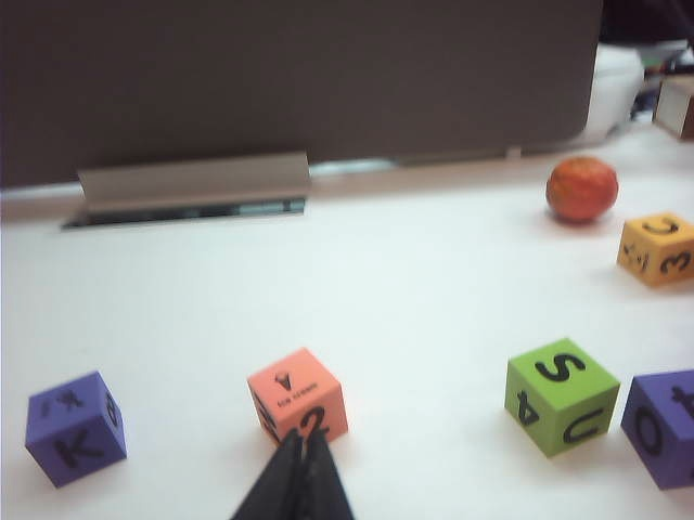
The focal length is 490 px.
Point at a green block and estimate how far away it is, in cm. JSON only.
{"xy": [560, 394], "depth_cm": 31.8}
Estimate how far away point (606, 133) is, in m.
0.799
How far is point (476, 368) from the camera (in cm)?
41.1
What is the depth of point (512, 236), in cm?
58.0
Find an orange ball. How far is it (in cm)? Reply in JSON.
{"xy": [581, 184], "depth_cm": 54.9}
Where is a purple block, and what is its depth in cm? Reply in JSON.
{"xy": [76, 436], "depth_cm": 34.4}
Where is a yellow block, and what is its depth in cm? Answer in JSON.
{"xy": [656, 246], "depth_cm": 45.2}
